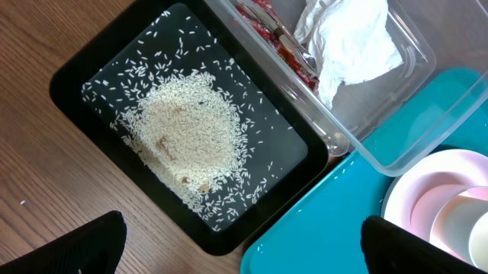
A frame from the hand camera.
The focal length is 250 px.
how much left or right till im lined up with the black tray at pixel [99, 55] 0.164 metres left to line up with the black tray at pixel [99, 55].
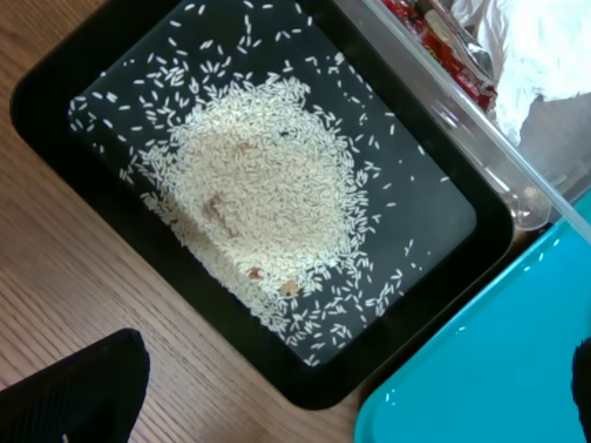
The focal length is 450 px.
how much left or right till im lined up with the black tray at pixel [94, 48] 0.167 metres left to line up with the black tray at pixel [94, 48].
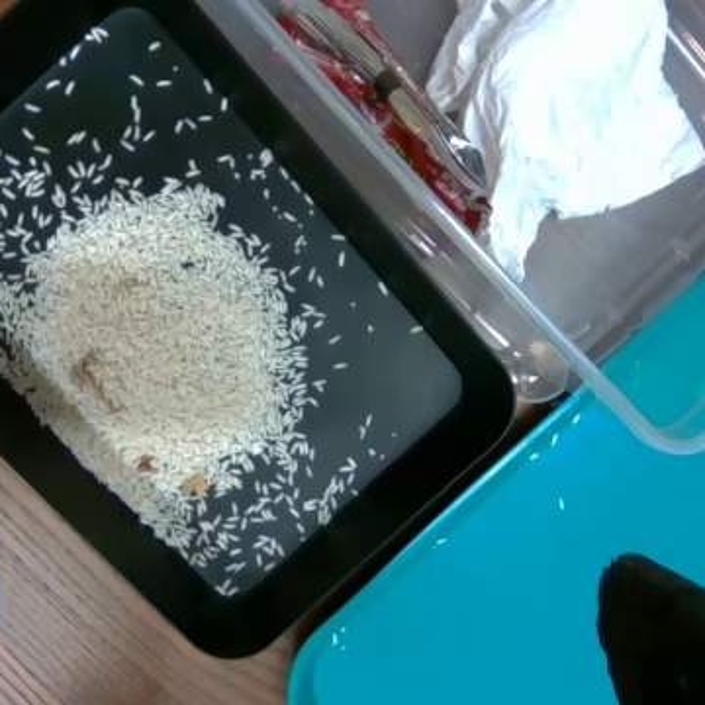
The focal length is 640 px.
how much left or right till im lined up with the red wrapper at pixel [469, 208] 0.073 metres right to line up with the red wrapper at pixel [469, 208].
